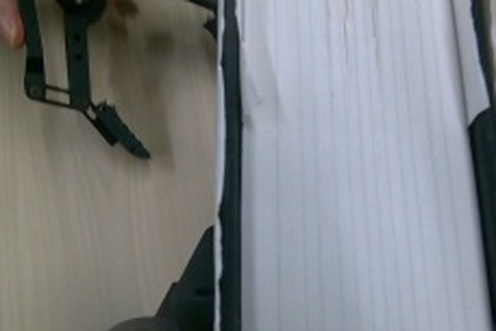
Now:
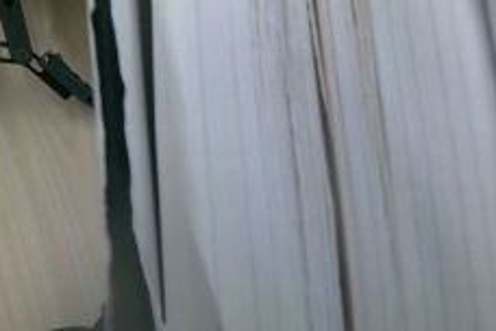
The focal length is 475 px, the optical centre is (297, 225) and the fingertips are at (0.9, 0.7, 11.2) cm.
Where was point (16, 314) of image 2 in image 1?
out of view
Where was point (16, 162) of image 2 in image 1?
[55, 196]
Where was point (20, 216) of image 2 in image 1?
[50, 246]
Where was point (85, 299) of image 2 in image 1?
[97, 325]
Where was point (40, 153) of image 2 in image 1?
[78, 191]
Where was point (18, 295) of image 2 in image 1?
[34, 316]
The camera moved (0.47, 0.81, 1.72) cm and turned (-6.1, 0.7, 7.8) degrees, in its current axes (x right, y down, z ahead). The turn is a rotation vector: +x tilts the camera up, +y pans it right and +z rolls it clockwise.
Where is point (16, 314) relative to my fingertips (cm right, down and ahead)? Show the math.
Match in image 1: out of view, so can't triangulate
Depth ≈ 25.4 cm
Right of the camera ≈ -15.2 cm
Down from the camera ≈ 4.8 cm
Offset = (right, down, depth) − fingertips = (-15.2, 4.8, 25.4) − (0.9, 0.7, 11.2) = (-16.1, 4.1, 14.2) cm
Between the fingers? no
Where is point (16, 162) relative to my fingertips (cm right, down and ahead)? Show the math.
Match in image 1: (55, 196)
Lens distortion: small
With the camera's turn undone = (55, 196) rotated by (6.1, -0.7, -7.8) degrees = (40, 179)
Disparity in x = 40 − 16 = 24 px
Pixels from centre = 40 − 297 = -257 px
Depth = (focal length × move right − pixels from centre × move ahead) ÷ disparity = (475 × 0.47 − (-257) × 1.72) ÷ 24 = (223.25 − (-442.04)) ÷ 24 = 665.29 ÷ 24 = 27.7 cm
Right of the camera = (x − centre x) × depth ÷ focal length = (16 − 297) × 27.7 ÷ 475 = -16.4 cm
Down from the camera = (y − centre y) × depth ÷ focal length = (162 − 225) × 27.7 ÷ 475 = -3.7 cm
Offset = (right, down, depth) − fingertips = (-16.4, -3.7, 27.7) − (0.9, 0.7, 11.2) = (-17.3, -4.4, 16.5) cm
Between the fingers? no
